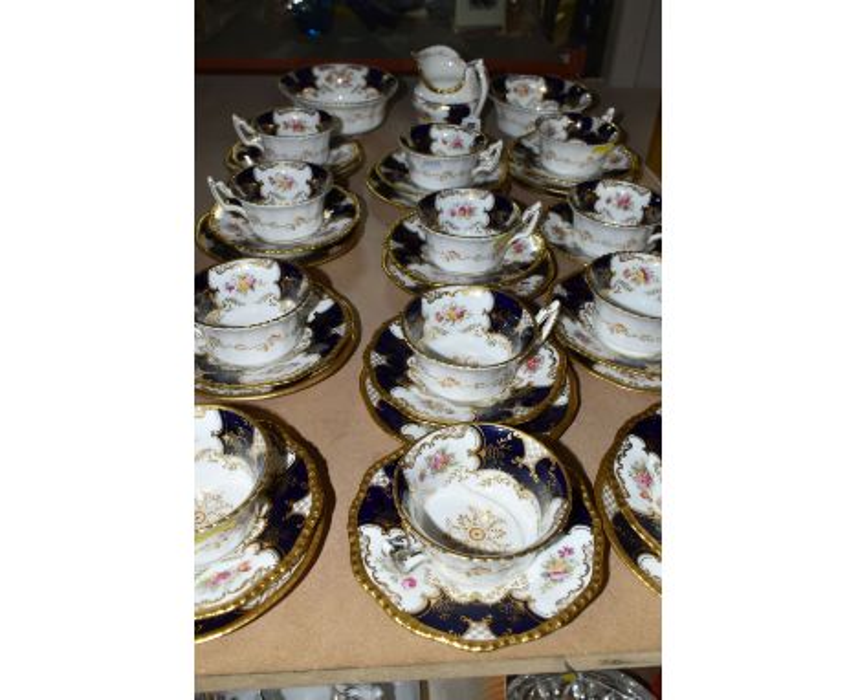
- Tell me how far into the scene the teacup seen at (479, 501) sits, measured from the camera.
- Around 25.6 inches.
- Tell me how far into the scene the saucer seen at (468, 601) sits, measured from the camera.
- Around 23.7 inches.
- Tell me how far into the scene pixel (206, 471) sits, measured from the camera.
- Around 25.8 inches.
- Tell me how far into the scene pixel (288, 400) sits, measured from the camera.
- Around 28.8 inches.
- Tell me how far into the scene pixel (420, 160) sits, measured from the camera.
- Around 37.6 inches.
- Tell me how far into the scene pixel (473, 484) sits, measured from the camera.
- Around 25.7 inches.
